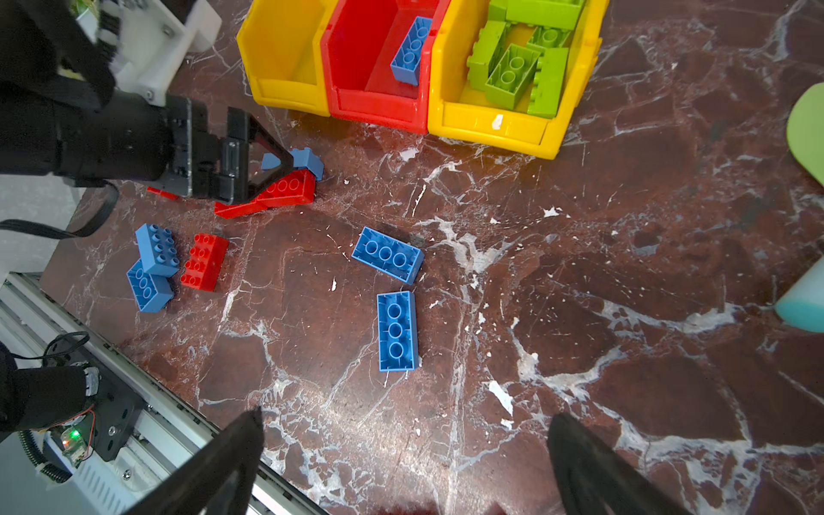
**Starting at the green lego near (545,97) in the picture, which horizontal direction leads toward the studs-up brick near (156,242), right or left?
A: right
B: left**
B

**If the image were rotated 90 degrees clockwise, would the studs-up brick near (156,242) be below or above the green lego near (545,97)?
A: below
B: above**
B

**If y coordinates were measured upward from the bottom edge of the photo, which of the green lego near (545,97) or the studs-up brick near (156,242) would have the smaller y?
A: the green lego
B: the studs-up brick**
B

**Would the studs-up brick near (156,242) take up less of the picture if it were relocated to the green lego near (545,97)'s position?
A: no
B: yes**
A

